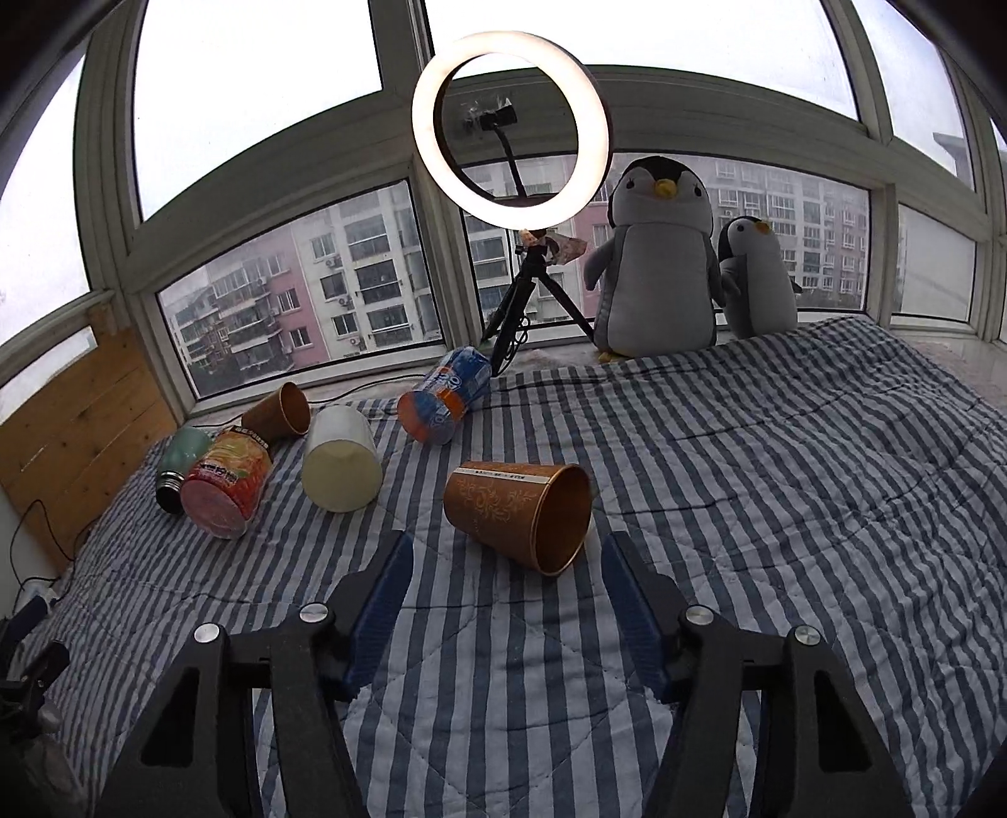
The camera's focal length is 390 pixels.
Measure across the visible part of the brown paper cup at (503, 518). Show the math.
Physical span ≈ 9.6 cm
Endpoints: (446, 517), (589, 521)
Span in pixels = sqrt((589 - 446)^2 + (521 - 517)^2) = 143 px
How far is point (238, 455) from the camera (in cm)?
31.7
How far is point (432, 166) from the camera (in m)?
0.401
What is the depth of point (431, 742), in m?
0.155
